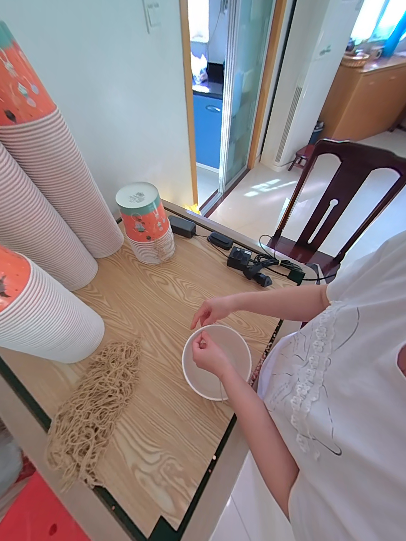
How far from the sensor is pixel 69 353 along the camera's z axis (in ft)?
1.721

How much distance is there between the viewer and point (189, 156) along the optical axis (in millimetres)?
1333

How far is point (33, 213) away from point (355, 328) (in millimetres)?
712

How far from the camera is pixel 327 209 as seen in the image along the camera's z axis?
1.089m

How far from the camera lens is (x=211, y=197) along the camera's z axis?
88.13 inches

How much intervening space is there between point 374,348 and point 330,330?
0.229 feet

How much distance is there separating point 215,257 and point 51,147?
1.915ft

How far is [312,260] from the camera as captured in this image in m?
1.295

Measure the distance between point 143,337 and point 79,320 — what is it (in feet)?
0.623

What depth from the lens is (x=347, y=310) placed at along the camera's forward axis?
28.4 cm

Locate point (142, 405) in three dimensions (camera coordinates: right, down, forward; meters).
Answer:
(-0.163, 0.362, 0.525)

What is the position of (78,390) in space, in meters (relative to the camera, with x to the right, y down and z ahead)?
(-0.325, 0.314, 0.512)

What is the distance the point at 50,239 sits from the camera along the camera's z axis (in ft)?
1.827

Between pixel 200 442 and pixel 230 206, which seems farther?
pixel 230 206

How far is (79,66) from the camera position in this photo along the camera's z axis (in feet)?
3.195

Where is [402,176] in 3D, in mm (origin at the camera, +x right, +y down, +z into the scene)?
(878, -417, 864)

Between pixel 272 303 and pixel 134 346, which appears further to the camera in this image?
pixel 134 346

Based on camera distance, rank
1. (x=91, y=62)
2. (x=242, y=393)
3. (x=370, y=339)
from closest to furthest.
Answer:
(x=370, y=339)
(x=242, y=393)
(x=91, y=62)

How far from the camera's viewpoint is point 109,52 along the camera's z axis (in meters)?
0.927

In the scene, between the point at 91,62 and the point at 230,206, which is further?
the point at 230,206

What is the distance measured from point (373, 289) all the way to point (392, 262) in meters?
0.042

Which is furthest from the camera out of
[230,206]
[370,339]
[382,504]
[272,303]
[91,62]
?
[230,206]

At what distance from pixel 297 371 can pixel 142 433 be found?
0.432 metres
